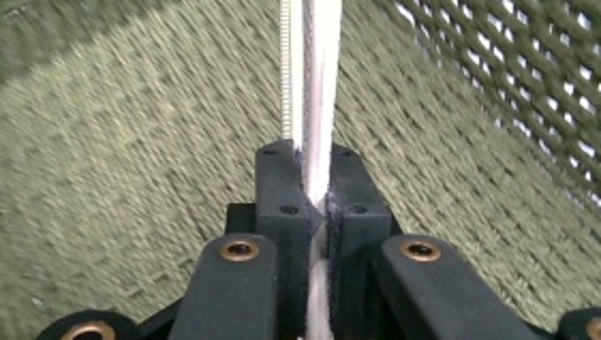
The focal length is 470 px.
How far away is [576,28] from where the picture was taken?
0.203 m

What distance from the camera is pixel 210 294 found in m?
0.065

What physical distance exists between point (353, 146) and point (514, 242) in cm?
9.1

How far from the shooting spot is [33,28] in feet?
0.888

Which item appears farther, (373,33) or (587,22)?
(373,33)

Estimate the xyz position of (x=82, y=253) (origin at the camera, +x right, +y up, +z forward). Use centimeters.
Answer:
(-10.5, -4.0, 21.6)

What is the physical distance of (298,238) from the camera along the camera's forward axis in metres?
0.084

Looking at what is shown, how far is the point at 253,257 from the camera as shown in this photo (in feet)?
0.243

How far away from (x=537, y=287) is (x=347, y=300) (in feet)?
0.565

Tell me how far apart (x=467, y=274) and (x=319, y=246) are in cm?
3.0

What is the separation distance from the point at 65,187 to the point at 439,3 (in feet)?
0.725

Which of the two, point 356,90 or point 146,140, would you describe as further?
point 356,90

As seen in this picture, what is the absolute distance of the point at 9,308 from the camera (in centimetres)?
16.9

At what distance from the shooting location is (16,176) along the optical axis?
0.756ft

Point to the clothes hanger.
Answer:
(313, 54)

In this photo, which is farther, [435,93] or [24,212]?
[435,93]

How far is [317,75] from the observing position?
8.3cm

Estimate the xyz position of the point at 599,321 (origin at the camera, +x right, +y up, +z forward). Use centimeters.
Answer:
(4.0, -2.1, 6.4)
